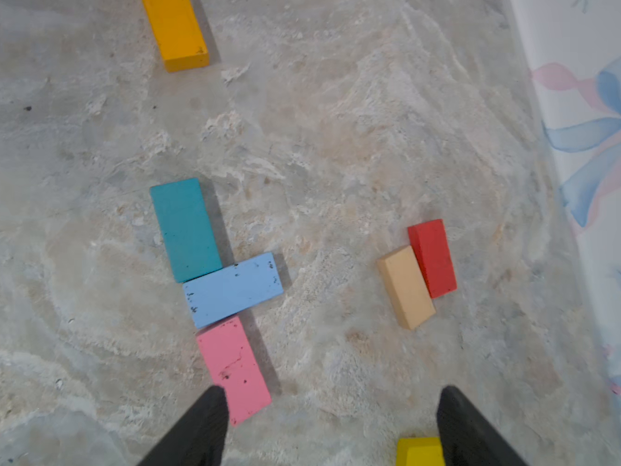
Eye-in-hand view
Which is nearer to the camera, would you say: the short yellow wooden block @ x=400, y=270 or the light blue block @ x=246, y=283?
light blue block
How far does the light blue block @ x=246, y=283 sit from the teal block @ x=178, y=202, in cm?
6.5
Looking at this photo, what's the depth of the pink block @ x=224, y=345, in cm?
20.2
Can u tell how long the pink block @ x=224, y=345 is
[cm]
6.0
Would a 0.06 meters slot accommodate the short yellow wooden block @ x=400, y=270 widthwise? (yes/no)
Yes.
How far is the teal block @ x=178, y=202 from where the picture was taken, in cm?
19.9
